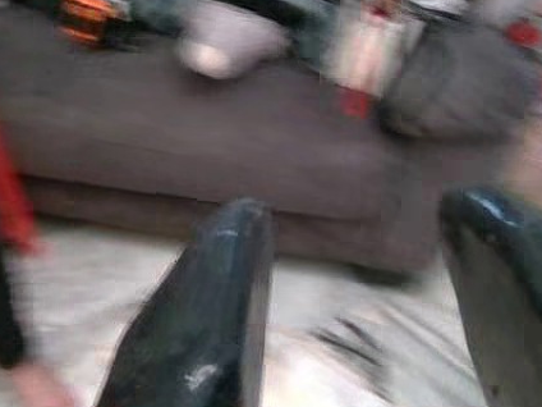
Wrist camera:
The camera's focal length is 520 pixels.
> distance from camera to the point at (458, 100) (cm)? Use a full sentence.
From where the picture was taken, the point at (458, 100) is about 88.4 centimeters away.
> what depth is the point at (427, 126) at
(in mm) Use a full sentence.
Measured from the camera, the point at (427, 126) is 902 millimeters away.
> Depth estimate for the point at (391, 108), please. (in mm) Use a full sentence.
Relative to the camera, the point at (391, 108) sits at a depth of 935 millimeters.
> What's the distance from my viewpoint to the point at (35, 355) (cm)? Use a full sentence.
Seen from the camera, the point at (35, 355) lies at a depth of 87.6 centimeters.
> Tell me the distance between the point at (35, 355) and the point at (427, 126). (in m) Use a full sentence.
The point at (35, 355) and the point at (427, 126) sit about 0.775 meters from each other.
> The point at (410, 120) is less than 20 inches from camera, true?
no
